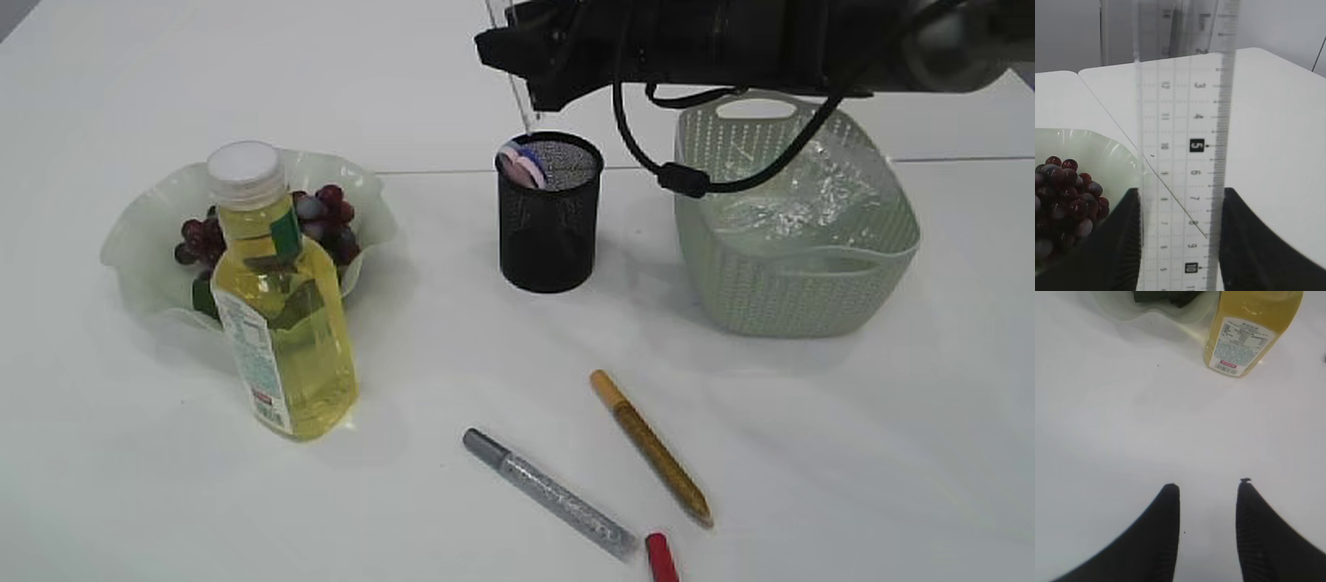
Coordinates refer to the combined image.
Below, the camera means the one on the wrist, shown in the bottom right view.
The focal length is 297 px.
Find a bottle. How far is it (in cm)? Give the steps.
Position in the image: (1251, 327)
Opposite edges: (1213, 319), (1278, 337)
Size in the image = √((1278 - 1213)² + (337 - 319)²) = 67 px
True size ≈ 5.6 cm
Distance = focal length × true size / size in the image = 297 × 5.6 / 67 = 24.8 cm
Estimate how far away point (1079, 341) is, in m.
0.33
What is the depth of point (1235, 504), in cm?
32.9
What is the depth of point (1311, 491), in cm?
34.3
